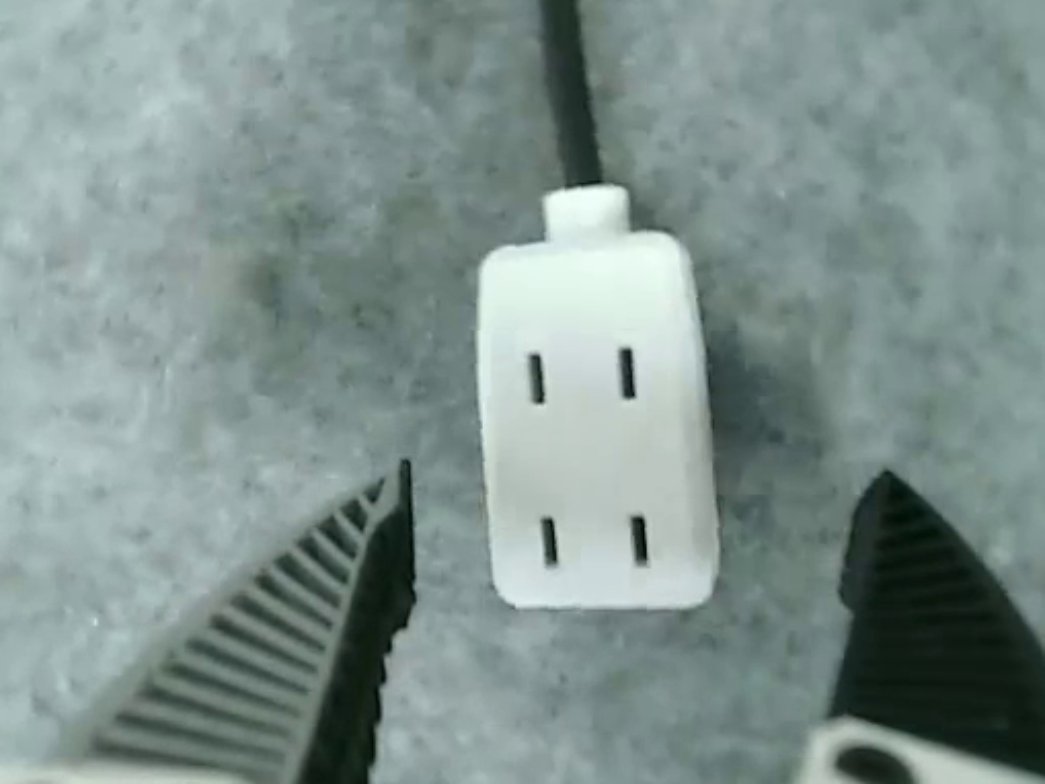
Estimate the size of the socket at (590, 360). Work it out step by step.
True span ≈ 5.4 cm
Endpoints: (578, 186), (608, 608)
Span in pixels = √((608 - 578)² + (608 - 186)²) = 423 px
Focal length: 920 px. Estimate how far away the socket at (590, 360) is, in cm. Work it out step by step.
Depth = focal length · true span / span in pixels = 920 · 5.4 / 423 = 11.7 cm
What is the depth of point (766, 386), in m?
0.134
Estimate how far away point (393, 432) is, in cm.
15.1
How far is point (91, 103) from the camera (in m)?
0.157
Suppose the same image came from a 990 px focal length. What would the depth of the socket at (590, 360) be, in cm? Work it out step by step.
Depth = focal length · true span / span in pixels = 990 · 5.4 / 423 = 12.6 cm
